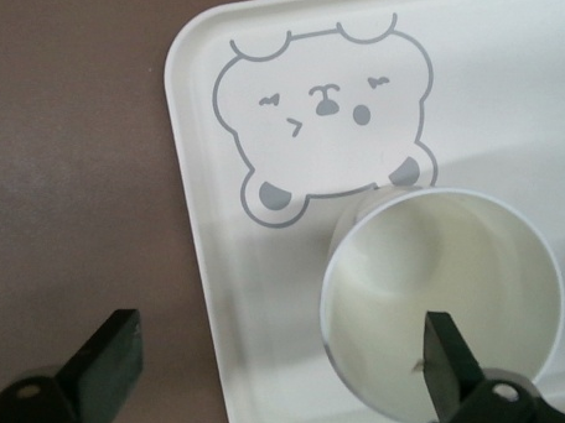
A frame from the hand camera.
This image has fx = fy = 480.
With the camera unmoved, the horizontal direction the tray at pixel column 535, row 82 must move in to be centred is left.
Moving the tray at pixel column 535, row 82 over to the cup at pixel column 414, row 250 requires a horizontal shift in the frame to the left.
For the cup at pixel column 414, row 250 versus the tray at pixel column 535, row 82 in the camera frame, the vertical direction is down.
